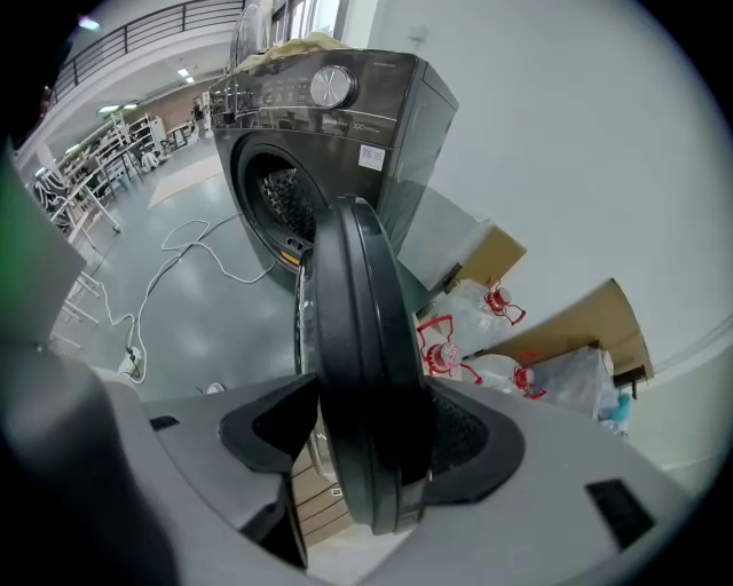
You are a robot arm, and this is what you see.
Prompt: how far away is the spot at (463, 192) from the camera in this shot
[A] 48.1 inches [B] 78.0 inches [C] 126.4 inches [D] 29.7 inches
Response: [D] 29.7 inches

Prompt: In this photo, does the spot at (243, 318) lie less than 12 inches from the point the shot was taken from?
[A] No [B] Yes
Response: [A] No

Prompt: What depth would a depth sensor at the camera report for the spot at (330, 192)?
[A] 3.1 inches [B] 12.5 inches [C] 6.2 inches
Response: [B] 12.5 inches

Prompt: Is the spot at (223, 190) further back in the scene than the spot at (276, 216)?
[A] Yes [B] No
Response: [A] Yes

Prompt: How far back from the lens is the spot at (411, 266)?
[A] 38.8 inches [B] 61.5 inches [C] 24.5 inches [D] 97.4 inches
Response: [A] 38.8 inches

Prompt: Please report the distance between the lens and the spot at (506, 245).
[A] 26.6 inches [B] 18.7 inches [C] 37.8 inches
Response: [A] 26.6 inches

